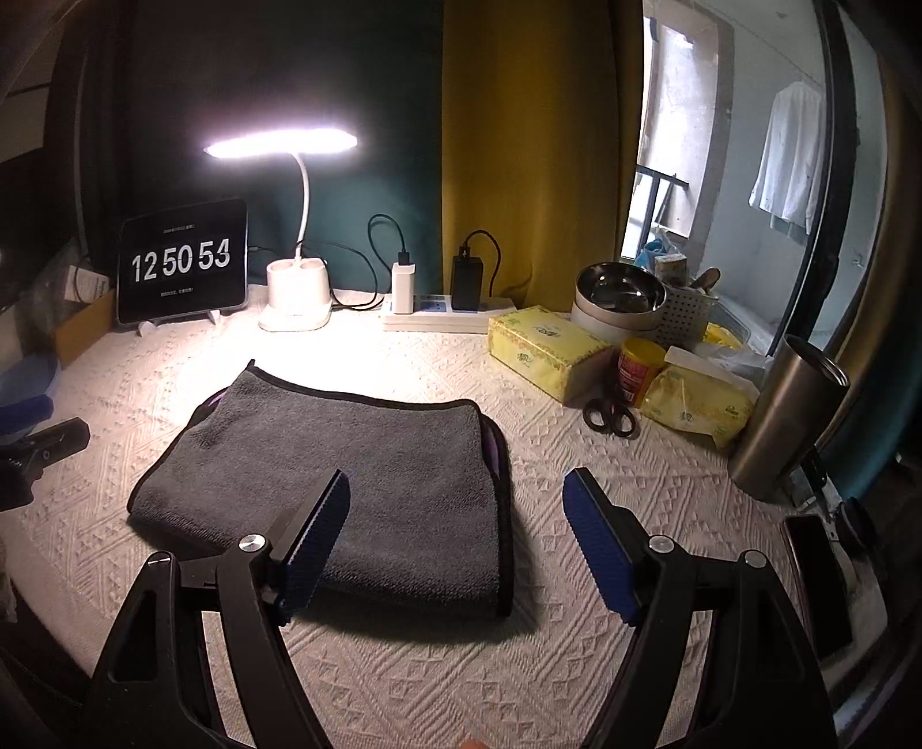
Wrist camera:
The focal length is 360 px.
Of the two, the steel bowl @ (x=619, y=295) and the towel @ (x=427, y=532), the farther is the steel bowl.
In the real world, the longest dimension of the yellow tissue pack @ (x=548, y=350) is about fifteen centimetres.
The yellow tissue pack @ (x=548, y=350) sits thirty-six centimetres from the camera.
